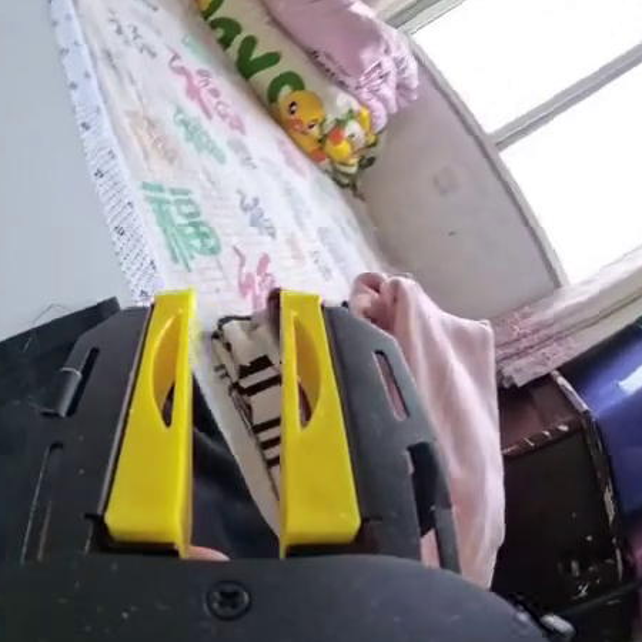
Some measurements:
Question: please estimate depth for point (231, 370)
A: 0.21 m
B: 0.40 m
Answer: B

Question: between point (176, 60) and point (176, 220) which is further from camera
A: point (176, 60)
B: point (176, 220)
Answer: A

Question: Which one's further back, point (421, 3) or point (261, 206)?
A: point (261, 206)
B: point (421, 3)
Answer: B

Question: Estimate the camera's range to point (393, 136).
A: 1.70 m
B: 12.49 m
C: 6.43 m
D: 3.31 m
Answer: A

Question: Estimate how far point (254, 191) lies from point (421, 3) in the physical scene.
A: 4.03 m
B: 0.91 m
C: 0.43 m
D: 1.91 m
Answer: D

